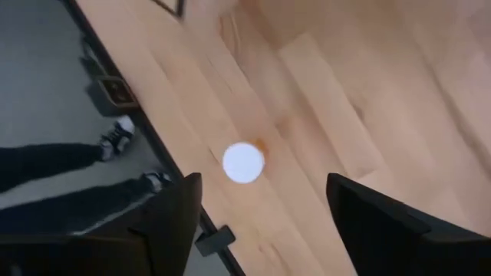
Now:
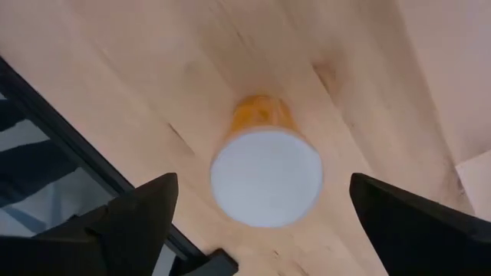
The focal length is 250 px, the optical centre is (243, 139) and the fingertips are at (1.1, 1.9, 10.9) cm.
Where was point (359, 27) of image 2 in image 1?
[295, 109]
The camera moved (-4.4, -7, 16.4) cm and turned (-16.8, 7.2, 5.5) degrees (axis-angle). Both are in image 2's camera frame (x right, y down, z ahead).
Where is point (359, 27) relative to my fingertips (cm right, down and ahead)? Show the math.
Match in image 1: (295, 109)
Lens distortion: small
Corrected for the turn = (295, 109) rotated by (16.8, -7.2, -5.5) degrees = (259, 27)
Shift in x = 259 - 359 = -100 px
Pixels from centre = 259 - 243 = 16 px
Depth = (focal length × move right - pixels from centre × move ahead) / shift = (250 × (-4.4) - 16 × 16.4) / (-100) = (-1100 - 262.4) / (-100) = -1362.4 / (-100) = 13.6 cm
Right of the camera = (x - centre x) × depth / focal length = (359 - 243) × 13.6 / 250 = 6.3 cm
Down from the camera = (y - centre y) × depth / focal length = (27 - 139) × 13.6 / 250 = -6.1 cm
From the fingertips = (right, down, depth) - fingertips = (6.3, -6.1, 13.6) - (1.1, 1.9, 10.9) = (5.2, -8.0, 2.7) cm
Between the fingers? no
